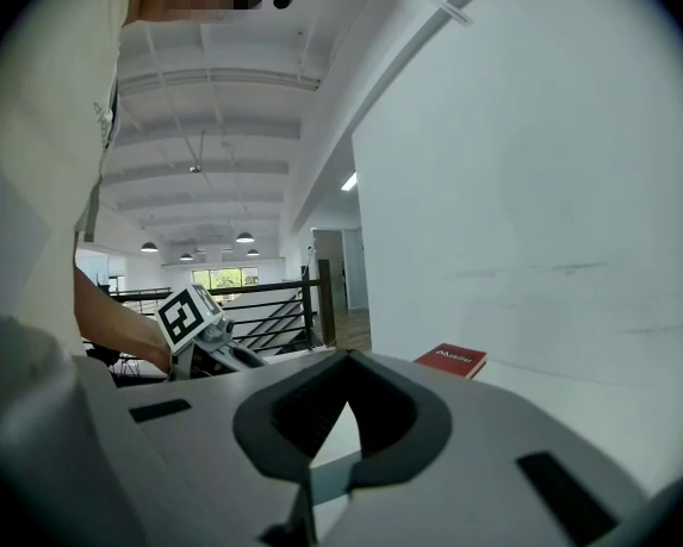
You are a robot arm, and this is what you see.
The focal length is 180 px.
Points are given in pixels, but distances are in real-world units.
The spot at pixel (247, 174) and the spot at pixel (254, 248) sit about seven feet from each other.
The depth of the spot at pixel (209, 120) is six feet.
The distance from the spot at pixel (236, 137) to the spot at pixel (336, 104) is eight feet.
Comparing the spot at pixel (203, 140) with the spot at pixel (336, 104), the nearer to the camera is the spot at pixel (336, 104).
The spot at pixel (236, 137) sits eight feet from the camera.
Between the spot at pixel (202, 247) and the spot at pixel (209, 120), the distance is thirteen feet.
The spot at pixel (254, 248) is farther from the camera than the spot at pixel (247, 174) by five feet.
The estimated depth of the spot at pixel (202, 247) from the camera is sixteen feet.
